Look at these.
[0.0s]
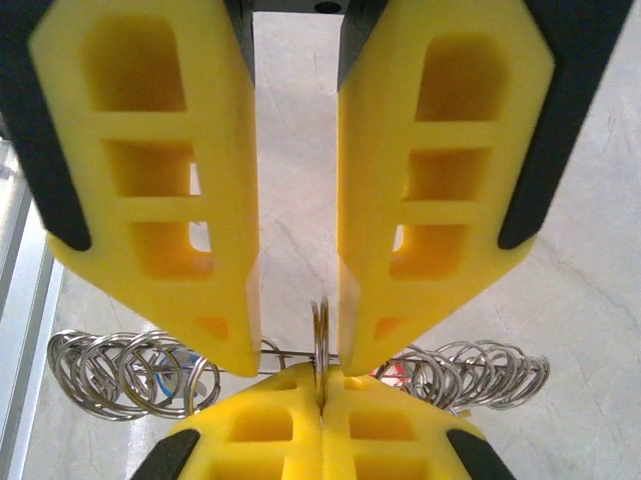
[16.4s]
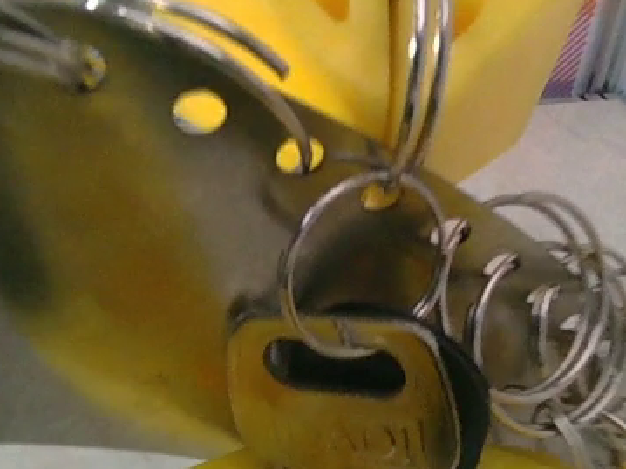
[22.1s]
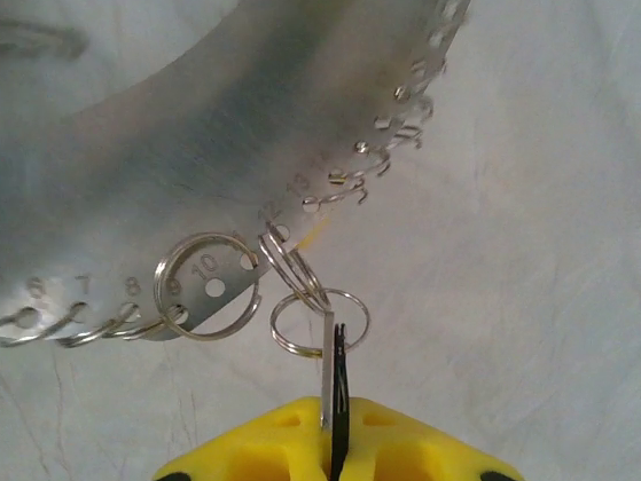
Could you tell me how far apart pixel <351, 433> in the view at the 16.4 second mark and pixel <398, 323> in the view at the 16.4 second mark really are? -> About 16 mm apart.
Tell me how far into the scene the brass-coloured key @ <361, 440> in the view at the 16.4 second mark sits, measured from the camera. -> I'd estimate 73 mm.
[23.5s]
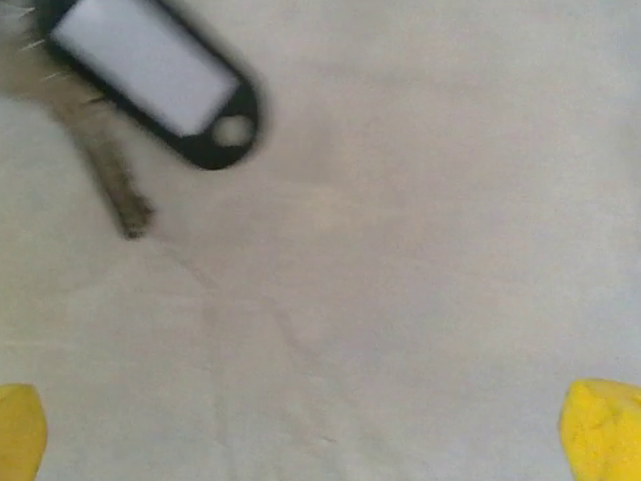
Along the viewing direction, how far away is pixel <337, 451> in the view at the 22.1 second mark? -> 68 mm, roughly.
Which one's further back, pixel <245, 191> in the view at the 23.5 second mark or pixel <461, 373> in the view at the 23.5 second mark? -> Pixel <461, 373> in the view at the 23.5 second mark is the more distant one.
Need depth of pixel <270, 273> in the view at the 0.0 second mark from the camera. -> Roughly 307 mm.
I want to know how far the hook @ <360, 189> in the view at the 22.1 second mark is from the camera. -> About 159 mm from the camera.
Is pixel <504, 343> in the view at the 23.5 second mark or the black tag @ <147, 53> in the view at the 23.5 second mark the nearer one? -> The black tag @ <147, 53> in the view at the 23.5 second mark sits closer.
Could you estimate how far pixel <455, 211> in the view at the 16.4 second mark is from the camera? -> It's 64 mm away.
